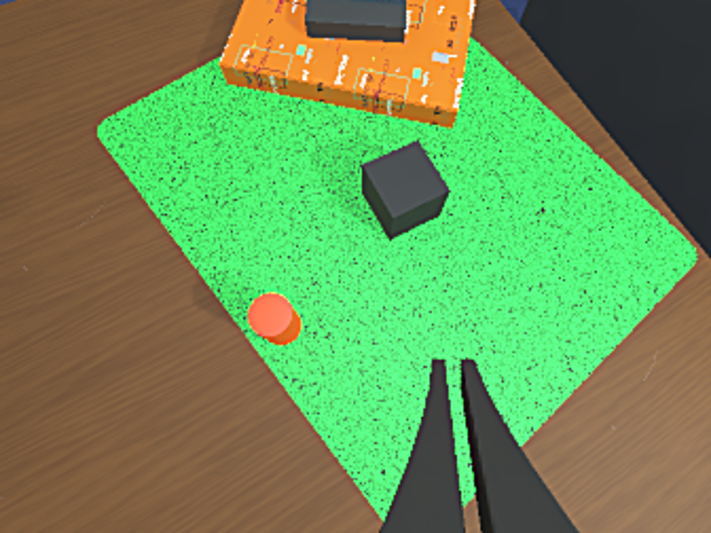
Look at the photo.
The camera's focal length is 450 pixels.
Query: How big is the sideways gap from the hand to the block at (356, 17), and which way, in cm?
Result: 5.9cm left
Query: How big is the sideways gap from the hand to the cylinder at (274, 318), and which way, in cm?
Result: 9.7cm left
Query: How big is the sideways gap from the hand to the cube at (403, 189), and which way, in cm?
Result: 1.8cm left
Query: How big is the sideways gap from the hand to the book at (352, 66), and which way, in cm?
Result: 6.3cm left
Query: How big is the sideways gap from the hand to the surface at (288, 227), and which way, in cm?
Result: 10.8cm left
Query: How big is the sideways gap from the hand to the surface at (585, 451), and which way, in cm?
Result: 11.0cm right
